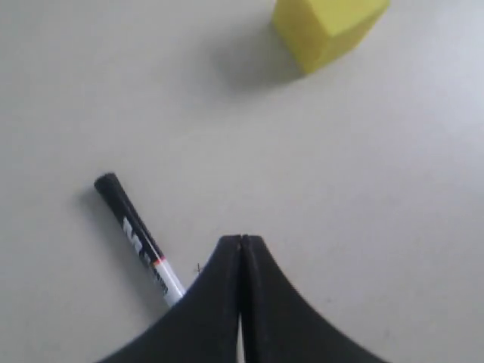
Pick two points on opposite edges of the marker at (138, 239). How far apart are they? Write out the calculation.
Actual size: about 1.5 cm
Edge pixels: (131, 244), (149, 233)
Size in pixels = sqrt((149 - 131)^2 + (244 - 233)^2) = 21 px
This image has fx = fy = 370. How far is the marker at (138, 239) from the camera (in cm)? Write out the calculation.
Depth = focal length * actual size / size in pixels = 370 * 1.5 / 21 = 26.4 cm
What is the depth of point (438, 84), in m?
0.343
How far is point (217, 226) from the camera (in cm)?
29.1
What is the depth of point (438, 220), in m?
0.315
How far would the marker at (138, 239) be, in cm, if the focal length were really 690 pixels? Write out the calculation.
Depth = focal length * actual size / size in pixels = 690 * 1.5 / 21 = 49.3 cm
